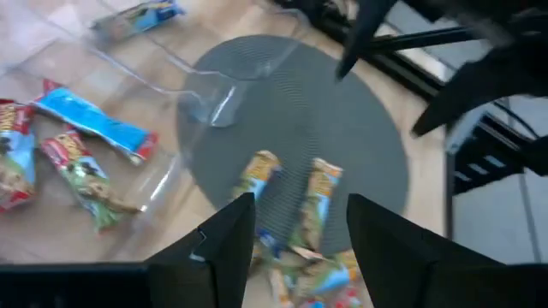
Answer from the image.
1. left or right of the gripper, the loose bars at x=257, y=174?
My answer: left.
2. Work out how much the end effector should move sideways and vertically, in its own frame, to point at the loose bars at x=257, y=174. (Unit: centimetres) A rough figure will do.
The gripper should go 3 centimetres left and 8 centimetres down.
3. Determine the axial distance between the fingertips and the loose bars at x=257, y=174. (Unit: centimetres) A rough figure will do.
About 22 centimetres, forward only.
